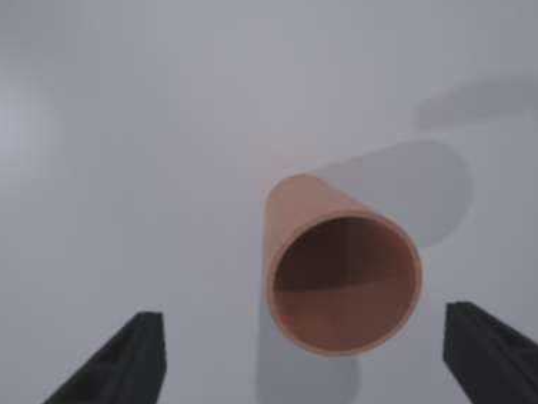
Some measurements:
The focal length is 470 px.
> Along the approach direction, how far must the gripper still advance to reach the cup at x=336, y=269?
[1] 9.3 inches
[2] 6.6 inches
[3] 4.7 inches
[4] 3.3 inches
[2] 6.6 inches
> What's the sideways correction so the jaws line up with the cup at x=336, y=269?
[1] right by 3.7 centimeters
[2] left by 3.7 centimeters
[1] right by 3.7 centimeters
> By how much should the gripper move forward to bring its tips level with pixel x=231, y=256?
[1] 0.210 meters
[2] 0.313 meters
[1] 0.210 meters
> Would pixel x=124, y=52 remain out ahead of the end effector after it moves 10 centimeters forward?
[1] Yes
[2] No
[1] Yes
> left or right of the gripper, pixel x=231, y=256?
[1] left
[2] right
[1] left
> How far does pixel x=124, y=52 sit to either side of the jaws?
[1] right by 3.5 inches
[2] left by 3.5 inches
[2] left by 3.5 inches
